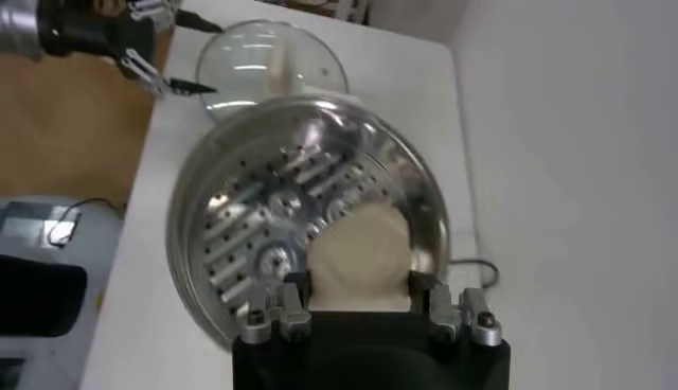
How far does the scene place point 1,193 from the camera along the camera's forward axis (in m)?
1.183

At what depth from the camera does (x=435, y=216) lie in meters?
0.397

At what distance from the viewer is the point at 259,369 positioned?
12.9 cm

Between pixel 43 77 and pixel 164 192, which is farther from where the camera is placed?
pixel 43 77

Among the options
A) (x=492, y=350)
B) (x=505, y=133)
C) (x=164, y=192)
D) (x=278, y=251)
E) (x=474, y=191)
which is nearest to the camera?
(x=492, y=350)

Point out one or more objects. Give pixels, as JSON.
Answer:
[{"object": "round glass lid", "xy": [270, 58]}]

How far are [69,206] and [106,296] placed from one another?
0.709 meters

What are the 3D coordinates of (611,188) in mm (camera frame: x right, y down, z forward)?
(325, -13, 421)

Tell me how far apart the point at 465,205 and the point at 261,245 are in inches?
16.54

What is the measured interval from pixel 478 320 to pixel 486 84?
0.651m

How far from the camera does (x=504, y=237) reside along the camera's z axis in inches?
23.32

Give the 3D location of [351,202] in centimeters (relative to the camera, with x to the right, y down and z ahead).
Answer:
(1.0, 0.5, 45.0)

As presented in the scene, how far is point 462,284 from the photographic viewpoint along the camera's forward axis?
2.021 feet

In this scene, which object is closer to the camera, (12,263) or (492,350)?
(492,350)

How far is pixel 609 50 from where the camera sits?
0.447 m

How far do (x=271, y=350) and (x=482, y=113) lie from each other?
678 mm

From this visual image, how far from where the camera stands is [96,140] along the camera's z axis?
132.3 centimetres

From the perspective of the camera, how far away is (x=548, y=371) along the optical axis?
0.485m
